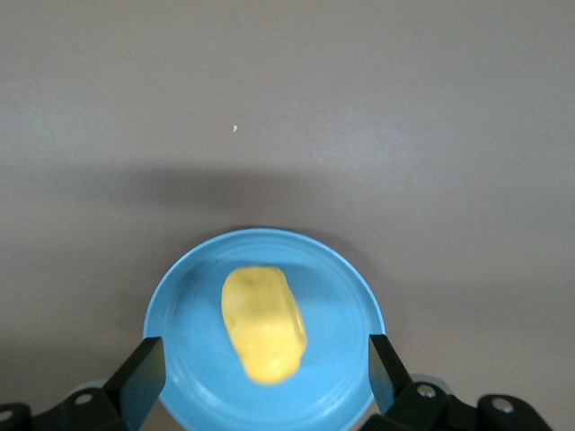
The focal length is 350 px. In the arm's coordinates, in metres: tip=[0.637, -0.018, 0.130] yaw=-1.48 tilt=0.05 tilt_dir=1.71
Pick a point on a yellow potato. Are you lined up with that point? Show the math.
Yellow potato: pixel (260, 310)
Where the gripper would land: (280, 281)
Error right in the image ~ -0.014 m
Error up in the image ~ -0.017 m
Image right, in the arm's axes = (cos(yaw), sin(yaw)) = (cos(-1.48), sin(-1.48)) = (0.091, -0.996)
Image up, in the arm's axes = (-sin(yaw), cos(yaw)) = (0.996, 0.091)
Move = error right * image right + error up * image up = -0.014 * (0.091, -0.996) + (-0.017) * (0.996, 0.091) = (-0.018, 0.012) m
Goal = tip + move = (0.637, -0.018) + (-0.018, 0.012) = (0.619, -0.006) m
Distance to move = sqrt((-0.018)**2 + 0.012**2) = 0.022 m
Lined up (within 0.02 m)? 0.022 >= 0.02, so no
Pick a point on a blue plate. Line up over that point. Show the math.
Blue plate: pixel (208, 394)
Where the gripper would land: (280, 281)
Error right in the image ~ -0.067 m
Error up in the image ~ -0.110 m
Image right, in the arm's axes = (cos(yaw), sin(yaw)) = (cos(-1.48), sin(-1.48)) = (0.091, -0.996)
Image up, in the arm's axes = (-sin(yaw), cos(yaw)) = (0.996, 0.091)
Move = error right * image right + error up * image up = -0.067 * (0.091, -0.996) + (-0.110) * (0.996, 0.091) = (-0.116, 0.057) m
Goal = tip + move = (0.637, -0.018) + (-0.116, 0.057) = (0.521, 0.039) m
Distance to move = sqrt((-0.116)**2 + 0.057**2) = 0.129 m
Lined up to begin with (within 0.02 m)? 0.129 >= 0.02, so no
